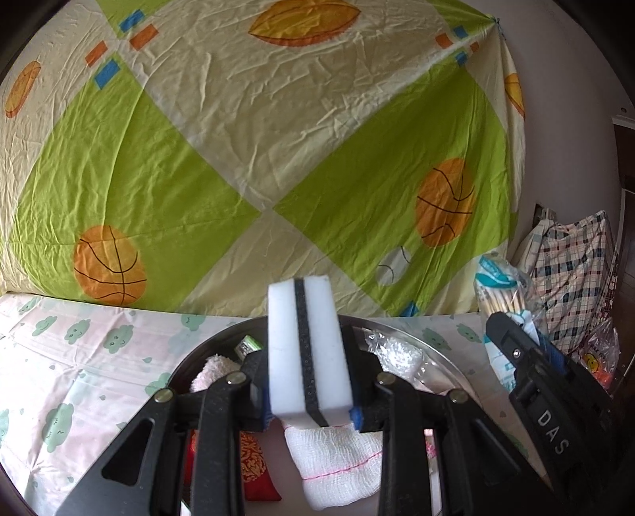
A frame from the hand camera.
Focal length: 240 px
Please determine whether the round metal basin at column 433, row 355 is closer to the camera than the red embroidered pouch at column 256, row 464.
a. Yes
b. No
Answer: b. No
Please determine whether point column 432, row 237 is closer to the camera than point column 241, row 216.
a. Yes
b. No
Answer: b. No
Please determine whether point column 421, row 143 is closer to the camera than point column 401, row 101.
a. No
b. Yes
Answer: a. No
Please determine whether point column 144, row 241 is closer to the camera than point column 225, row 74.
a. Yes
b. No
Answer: b. No
